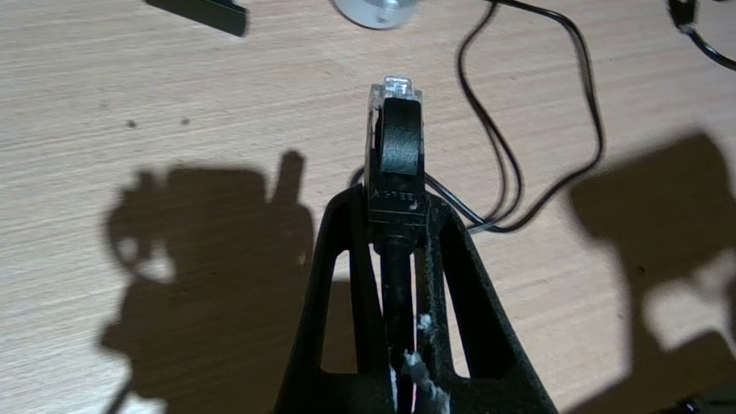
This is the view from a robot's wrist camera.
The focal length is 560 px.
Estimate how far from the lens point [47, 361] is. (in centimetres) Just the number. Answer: 24.1
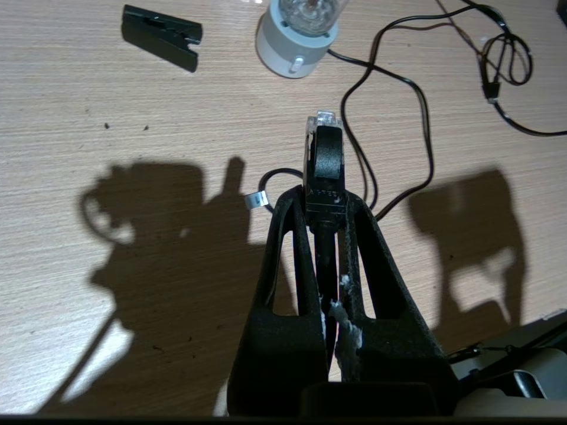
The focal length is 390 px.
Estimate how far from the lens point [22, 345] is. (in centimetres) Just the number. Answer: 22.6
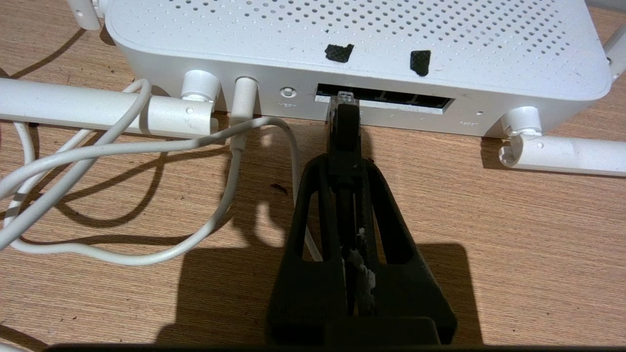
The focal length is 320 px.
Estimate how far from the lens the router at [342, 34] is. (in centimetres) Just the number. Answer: 11.3
